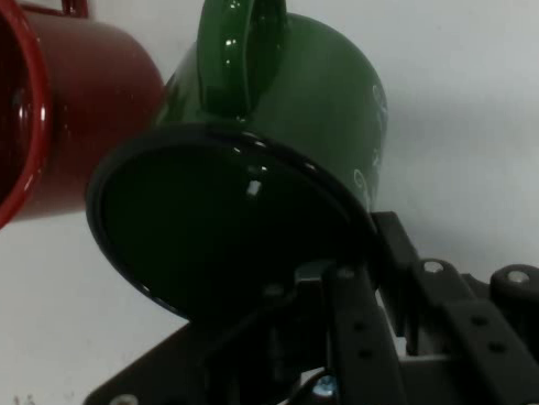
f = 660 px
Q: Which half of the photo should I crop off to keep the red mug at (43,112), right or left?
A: right
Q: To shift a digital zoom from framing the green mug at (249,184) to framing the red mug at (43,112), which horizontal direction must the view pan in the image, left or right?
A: left
